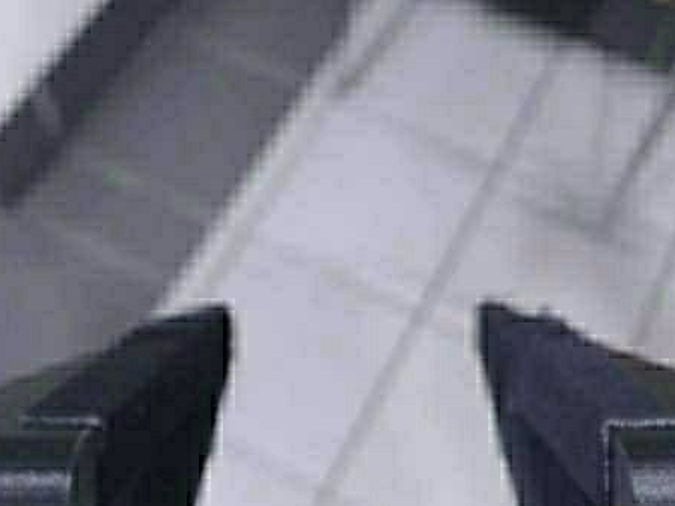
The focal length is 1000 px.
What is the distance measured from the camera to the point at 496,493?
1295 millimetres

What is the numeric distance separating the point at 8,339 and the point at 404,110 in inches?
26.45

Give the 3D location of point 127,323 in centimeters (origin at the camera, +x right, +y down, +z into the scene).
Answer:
(-29.6, 9.9, 141.4)

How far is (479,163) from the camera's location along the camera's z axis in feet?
4.921

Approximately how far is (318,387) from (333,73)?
1.682 ft

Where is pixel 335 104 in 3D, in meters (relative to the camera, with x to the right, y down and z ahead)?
(-0.003, -0.229, 1.550)

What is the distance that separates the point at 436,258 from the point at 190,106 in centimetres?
45.2

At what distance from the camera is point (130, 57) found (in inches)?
62.47

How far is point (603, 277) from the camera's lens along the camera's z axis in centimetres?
141.3

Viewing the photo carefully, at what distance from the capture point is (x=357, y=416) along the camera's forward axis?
1.346 meters

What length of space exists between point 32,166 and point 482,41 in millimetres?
717

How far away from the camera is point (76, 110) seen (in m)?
1.516

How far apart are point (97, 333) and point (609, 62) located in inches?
34.79

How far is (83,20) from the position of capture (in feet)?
4.671

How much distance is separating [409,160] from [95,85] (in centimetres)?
48.5

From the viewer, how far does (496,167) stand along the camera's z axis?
1.496 metres

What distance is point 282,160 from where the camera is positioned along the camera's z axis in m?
1.514

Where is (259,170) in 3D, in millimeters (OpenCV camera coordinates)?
(-116, -123, 1507)
